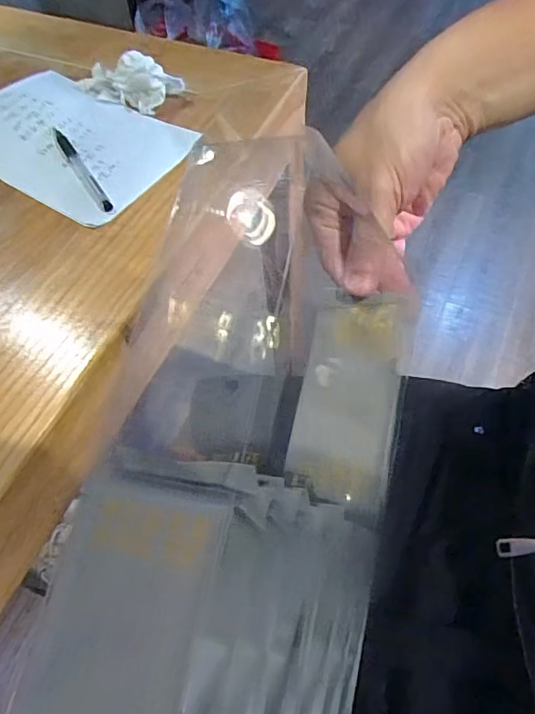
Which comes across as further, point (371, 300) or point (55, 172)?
point (55, 172)

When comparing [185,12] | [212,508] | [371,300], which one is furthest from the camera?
[185,12]

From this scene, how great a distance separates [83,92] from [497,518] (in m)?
0.554

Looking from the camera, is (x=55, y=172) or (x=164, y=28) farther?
(x=164, y=28)

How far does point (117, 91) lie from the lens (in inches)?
20.55

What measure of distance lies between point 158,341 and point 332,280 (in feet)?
0.570

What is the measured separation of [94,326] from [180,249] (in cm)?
9.7

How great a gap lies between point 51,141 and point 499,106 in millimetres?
402

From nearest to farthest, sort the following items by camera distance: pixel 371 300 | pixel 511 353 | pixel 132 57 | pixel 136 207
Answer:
pixel 371 300 → pixel 136 207 → pixel 132 57 → pixel 511 353

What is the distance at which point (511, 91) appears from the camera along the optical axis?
29.9 cm

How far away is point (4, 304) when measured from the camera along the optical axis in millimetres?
390

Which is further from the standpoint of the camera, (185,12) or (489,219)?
(185,12)

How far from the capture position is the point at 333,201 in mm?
301

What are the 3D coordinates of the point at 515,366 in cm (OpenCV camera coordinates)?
(57.2, 2.1, 116.5)

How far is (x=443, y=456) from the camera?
0.406 metres

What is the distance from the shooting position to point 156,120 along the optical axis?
51.2cm

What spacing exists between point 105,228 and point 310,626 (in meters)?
0.346

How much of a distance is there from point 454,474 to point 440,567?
0.246ft

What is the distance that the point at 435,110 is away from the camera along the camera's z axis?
0.945ft

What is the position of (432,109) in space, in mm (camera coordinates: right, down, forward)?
(94, -140, 286)

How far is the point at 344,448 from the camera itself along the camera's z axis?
27.3 cm

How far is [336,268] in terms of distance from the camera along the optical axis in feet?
1.008

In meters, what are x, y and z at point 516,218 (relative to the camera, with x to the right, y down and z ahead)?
(0.698, -0.388, 1.412)
